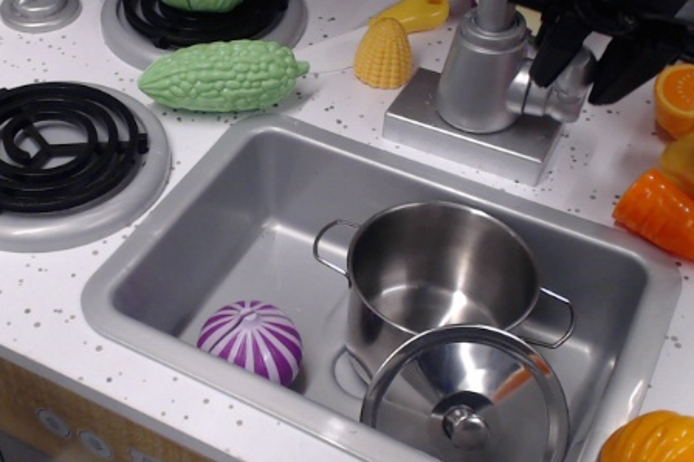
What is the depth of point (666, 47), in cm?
41.3
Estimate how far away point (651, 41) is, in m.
0.42
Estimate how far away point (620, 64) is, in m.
0.44
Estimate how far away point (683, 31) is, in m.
0.41
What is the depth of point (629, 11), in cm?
40.1
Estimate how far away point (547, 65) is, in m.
0.44
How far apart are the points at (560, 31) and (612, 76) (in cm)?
4.7
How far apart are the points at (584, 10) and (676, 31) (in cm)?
4.2
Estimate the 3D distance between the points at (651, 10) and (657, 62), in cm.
3.0
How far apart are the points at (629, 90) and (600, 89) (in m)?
0.02
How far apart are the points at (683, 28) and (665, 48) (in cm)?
1.3
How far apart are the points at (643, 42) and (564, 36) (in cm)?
3.7
